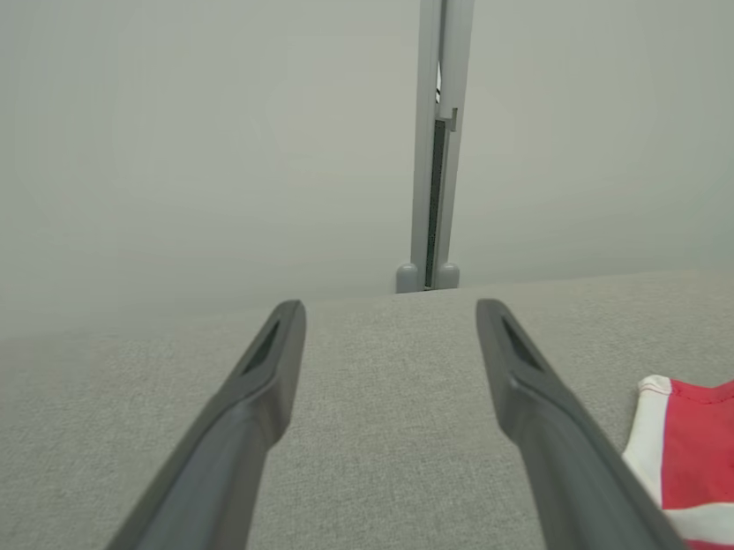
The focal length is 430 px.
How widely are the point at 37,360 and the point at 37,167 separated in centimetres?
38.5

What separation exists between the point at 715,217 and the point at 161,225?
1.019m

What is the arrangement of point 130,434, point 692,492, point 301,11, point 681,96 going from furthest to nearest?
point 681,96
point 301,11
point 130,434
point 692,492

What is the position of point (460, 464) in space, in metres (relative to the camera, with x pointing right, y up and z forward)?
(0.056, -0.113, 0.248)

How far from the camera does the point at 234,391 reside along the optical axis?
8.0 cm

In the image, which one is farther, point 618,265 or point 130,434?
point 618,265

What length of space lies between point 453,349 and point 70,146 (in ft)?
1.983

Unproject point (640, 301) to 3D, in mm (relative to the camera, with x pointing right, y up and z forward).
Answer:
(282, -27, 420)

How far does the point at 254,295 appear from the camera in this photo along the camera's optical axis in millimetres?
768

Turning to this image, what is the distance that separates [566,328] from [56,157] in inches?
27.42

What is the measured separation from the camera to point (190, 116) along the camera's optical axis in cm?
62.3

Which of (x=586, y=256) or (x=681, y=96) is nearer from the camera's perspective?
(x=681, y=96)

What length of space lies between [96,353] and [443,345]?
0.959 ft

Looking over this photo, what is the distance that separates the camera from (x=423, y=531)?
0.215 m

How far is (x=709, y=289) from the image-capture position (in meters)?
0.442

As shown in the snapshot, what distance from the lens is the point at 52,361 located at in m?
0.370

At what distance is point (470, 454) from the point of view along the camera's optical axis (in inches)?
10.01

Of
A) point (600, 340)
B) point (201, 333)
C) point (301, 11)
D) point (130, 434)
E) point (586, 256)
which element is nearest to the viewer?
point (130, 434)

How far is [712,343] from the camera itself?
1.135 feet

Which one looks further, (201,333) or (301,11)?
(301,11)

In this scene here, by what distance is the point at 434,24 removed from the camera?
607 millimetres

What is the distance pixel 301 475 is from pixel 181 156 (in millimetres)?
543

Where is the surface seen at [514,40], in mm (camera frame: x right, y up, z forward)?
(218, 347, 618)
